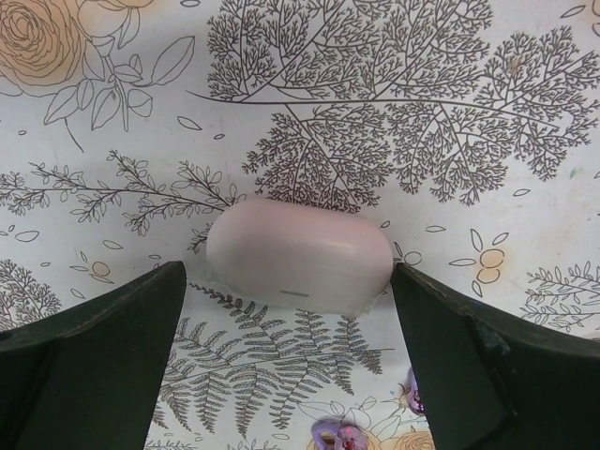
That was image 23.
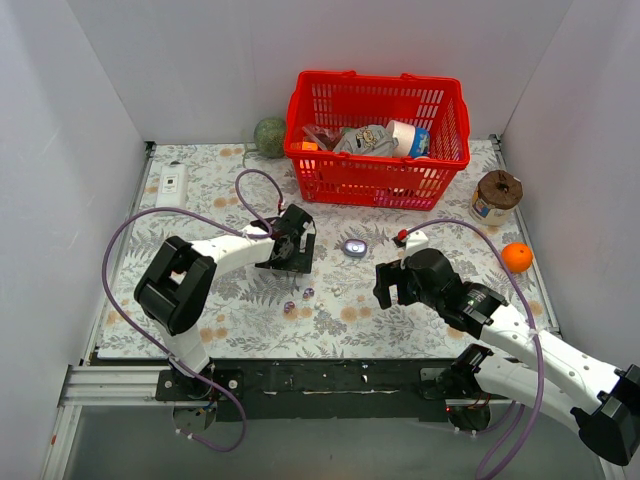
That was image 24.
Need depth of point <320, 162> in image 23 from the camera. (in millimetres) 133
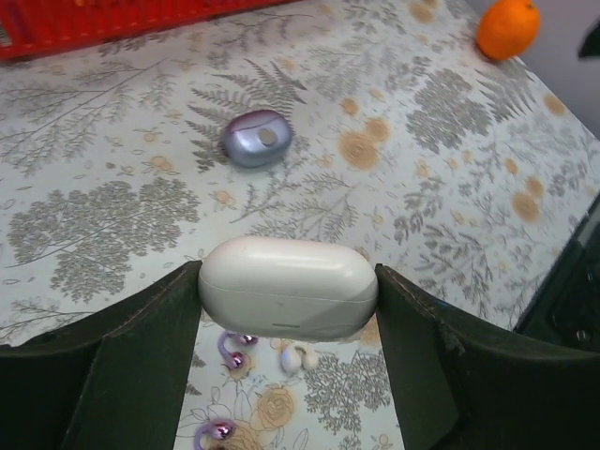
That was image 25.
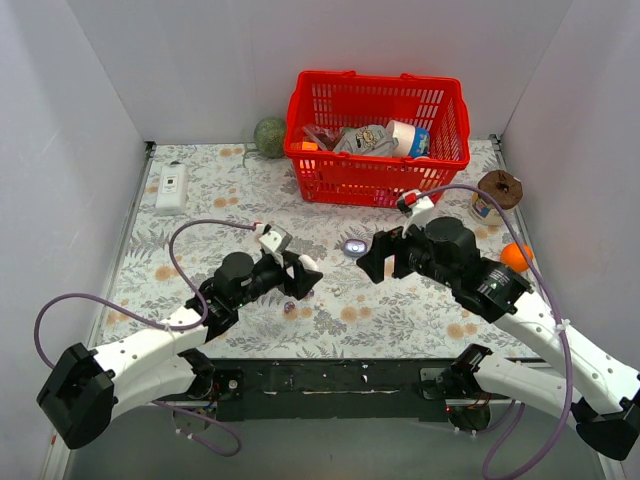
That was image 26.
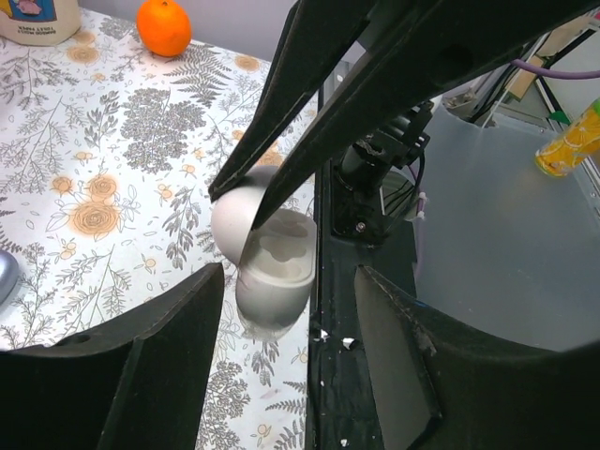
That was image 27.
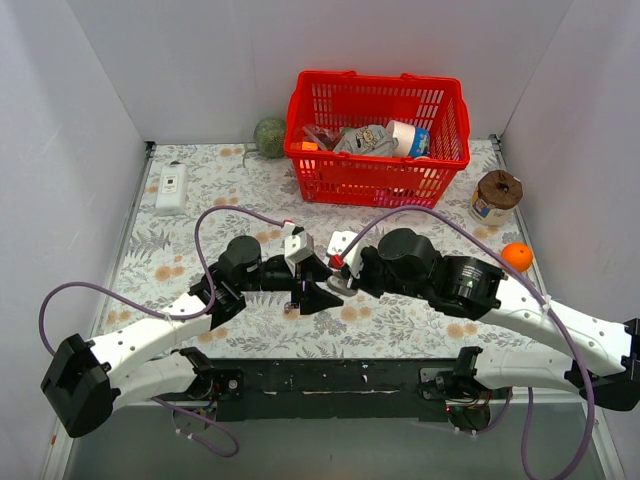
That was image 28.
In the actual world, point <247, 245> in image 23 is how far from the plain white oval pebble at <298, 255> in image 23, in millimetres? 18
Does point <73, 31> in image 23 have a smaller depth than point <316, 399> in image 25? Yes.
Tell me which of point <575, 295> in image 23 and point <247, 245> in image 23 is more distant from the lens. point <575, 295> in image 23
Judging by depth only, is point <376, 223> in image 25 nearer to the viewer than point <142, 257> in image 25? No.
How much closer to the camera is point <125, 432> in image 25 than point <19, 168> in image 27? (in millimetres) 303
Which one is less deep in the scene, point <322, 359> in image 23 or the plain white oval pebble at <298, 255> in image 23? plain white oval pebble at <298, 255> in image 23
